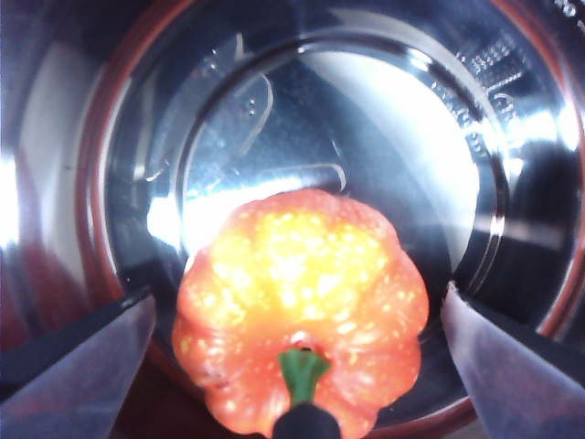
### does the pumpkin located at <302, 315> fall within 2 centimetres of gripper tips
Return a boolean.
False

